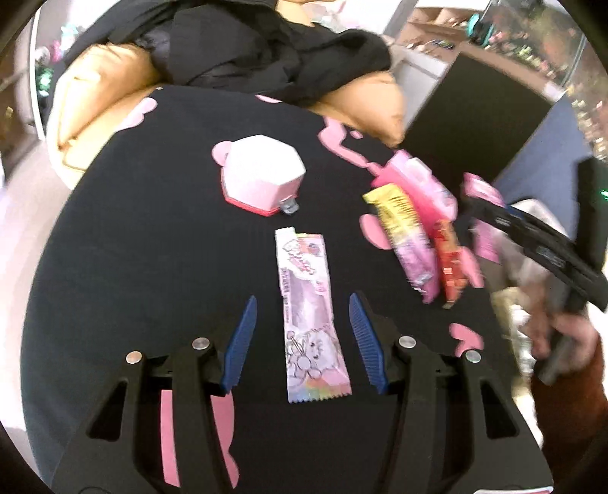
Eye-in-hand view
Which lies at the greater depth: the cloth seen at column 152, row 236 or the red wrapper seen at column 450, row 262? the red wrapper
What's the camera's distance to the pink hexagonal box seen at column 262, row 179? approximately 16.3 cm
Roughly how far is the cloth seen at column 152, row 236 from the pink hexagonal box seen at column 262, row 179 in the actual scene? approximately 8.8 cm
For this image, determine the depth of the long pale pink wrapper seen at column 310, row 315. approximately 14.8 cm
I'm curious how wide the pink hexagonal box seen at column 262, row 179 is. approximately 6.9 cm
